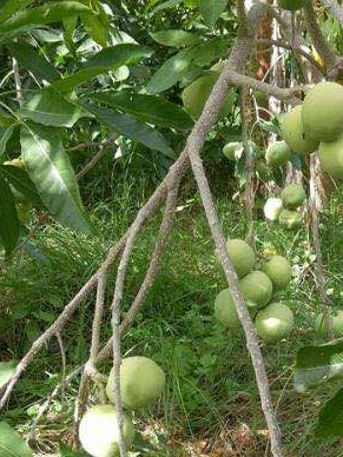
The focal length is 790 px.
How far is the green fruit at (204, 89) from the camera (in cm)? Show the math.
Opposite edges: (180, 95), (234, 95)
Physical span ≈ 10.3 cm
Span in the image = 234 - 180 = 54 px
Depth = focal length × physical span / span in the image = 790 × 10.3 / 54 = 150.7 cm
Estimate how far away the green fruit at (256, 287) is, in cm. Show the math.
Opposite edges: (248, 273), (265, 305)
Physical span ≈ 6.2 cm
Span in the image = √((265 - 248)² + (305 - 273)²) = 36 px
Depth = focal length × physical span / span in the image = 790 × 6.2 / 36 = 136.1 cm
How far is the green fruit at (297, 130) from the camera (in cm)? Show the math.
Opposite edges: (287, 111), (308, 155)
Physical span ≈ 7.8 cm
Span in the image = √((308 - 287)² + (155 - 111)²) = 49 px
Depth = focal length × physical span / span in the image = 790 × 7.8 / 49 = 125.8 cm
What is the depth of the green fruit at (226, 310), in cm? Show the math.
Opposite edges: (222, 289), (233, 328)
Physical span ≈ 6.6 cm
Span in the image = √((233 - 222)² + (328 - 289)²) = 41 px
Depth = focal length × physical span / span in the image = 790 × 6.6 / 41 = 127.2 cm
